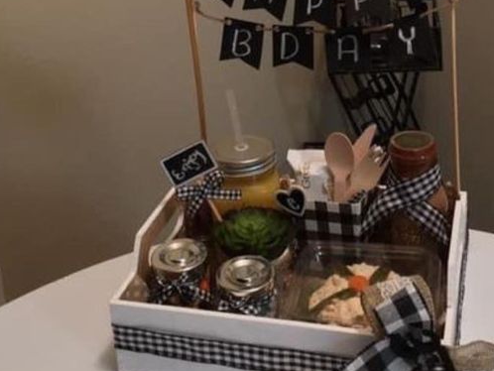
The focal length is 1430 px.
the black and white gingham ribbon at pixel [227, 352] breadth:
2.5 centimeters.
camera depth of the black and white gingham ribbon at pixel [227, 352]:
148.5 centimeters.
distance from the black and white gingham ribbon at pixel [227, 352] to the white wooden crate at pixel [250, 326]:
4.1 centimeters.
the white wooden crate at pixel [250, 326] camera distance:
147.1 centimeters.
